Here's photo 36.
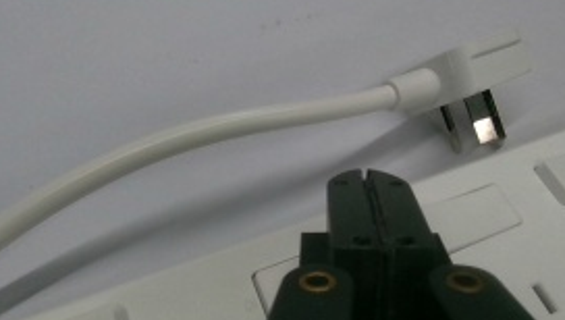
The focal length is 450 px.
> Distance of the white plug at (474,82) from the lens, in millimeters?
137
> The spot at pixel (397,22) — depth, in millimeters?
202
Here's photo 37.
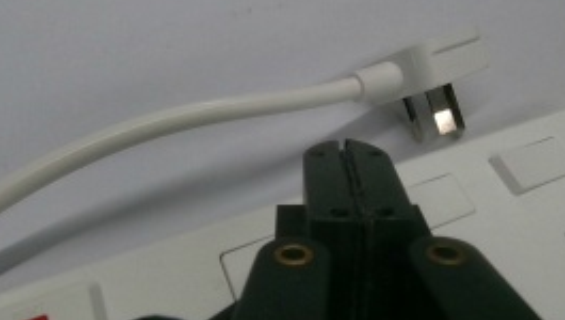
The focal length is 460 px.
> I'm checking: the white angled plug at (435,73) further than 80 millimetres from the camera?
yep
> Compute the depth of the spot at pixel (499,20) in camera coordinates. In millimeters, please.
222
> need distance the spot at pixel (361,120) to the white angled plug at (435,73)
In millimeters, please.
36
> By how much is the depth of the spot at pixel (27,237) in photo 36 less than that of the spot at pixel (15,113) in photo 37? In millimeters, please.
25
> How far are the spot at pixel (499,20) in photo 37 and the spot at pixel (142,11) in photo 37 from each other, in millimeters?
168
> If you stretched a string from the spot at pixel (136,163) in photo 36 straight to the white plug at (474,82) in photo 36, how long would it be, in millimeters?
102
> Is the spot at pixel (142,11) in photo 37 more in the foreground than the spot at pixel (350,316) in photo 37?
nope
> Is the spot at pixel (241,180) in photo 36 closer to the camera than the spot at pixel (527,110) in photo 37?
yep
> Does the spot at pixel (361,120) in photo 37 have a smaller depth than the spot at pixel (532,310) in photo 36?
nope
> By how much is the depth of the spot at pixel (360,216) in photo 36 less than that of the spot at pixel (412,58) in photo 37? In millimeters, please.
68
